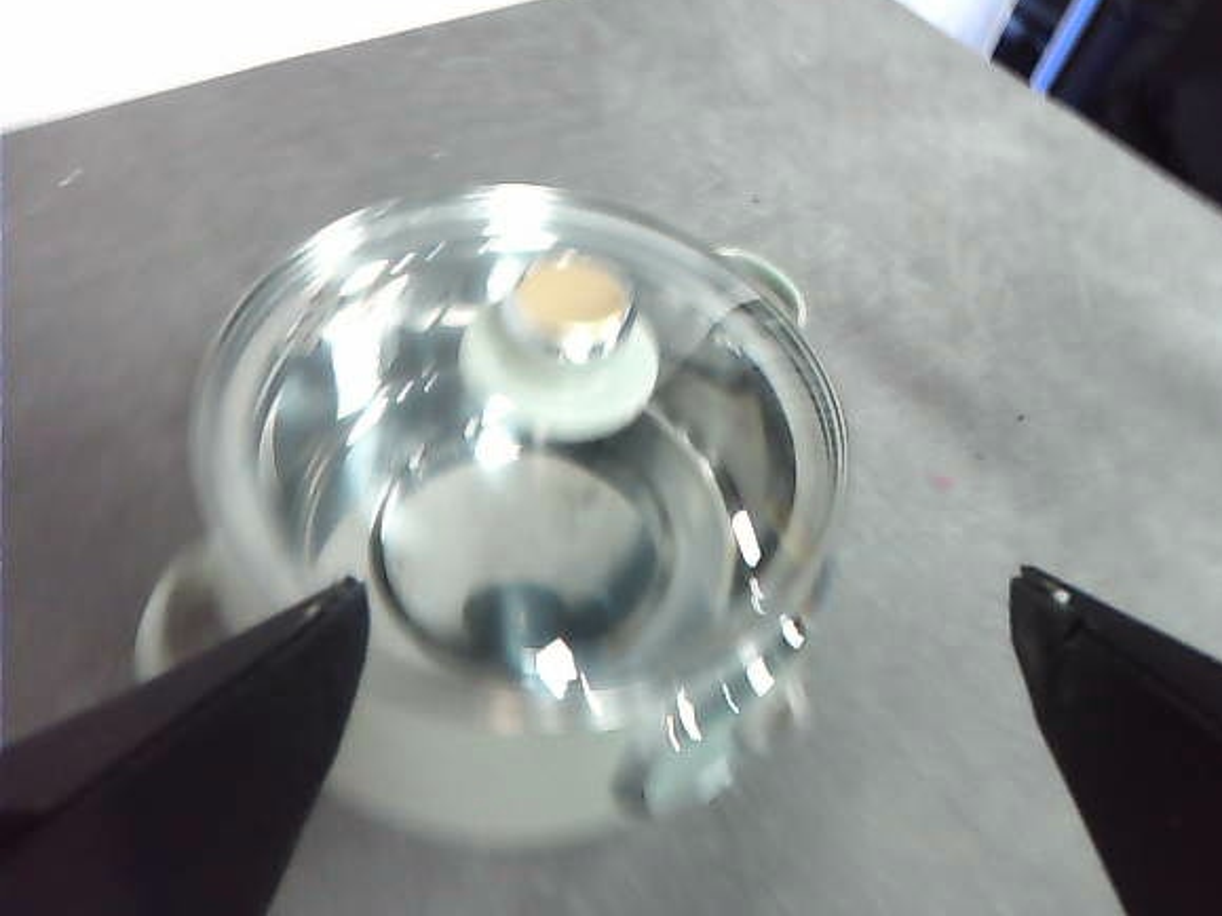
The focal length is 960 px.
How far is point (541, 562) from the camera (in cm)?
46.5
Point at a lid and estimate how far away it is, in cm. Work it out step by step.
Position in the image: (503, 404)
Endpoints: (204, 367), (830, 516)
Size in the image = sqrt((830 - 204)^2 + (516 - 367)^2) = 643 px
Real size: about 23.9 cm
Distance = focal length * real size / size in the image = 960 * 23.9 / 643 = 35.7 cm
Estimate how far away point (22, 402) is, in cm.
48.1
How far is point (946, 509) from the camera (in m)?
0.558
